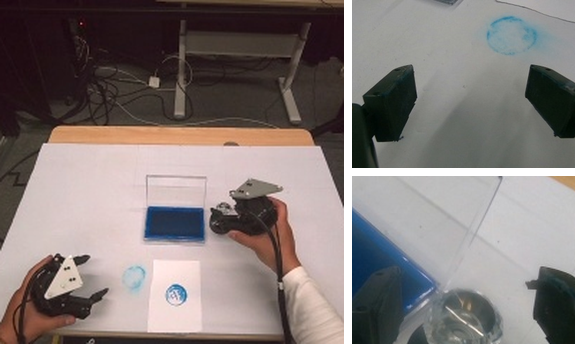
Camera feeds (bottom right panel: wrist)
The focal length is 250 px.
In the actual world, the crystal knob located at column 462, row 332 is how far from the spot at pixel column 455, row 336?
0.3 centimetres
I'd like the distance from the camera to the crystal knob located at column 462, row 332.
10.2 centimetres
What's the camera's distance to the spot at pixel column 551, row 261?
23.7 centimetres
Which is farther from the spot the photo was taken from, the spot at pixel column 551, row 236 or the spot at pixel column 391, row 208?
the spot at pixel column 551, row 236
